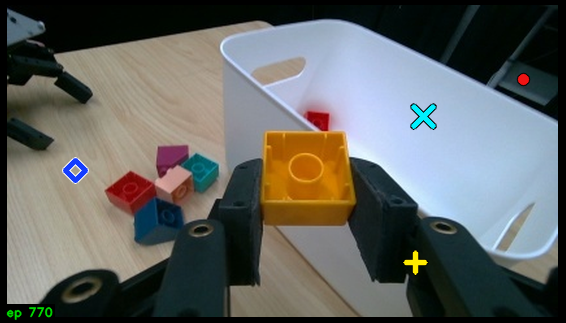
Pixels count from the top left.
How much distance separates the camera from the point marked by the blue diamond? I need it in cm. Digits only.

30.3

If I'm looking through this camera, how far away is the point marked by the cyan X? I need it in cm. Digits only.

29.9

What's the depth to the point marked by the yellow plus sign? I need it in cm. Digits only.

7.0

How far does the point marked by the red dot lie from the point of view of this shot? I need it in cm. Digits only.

156.5

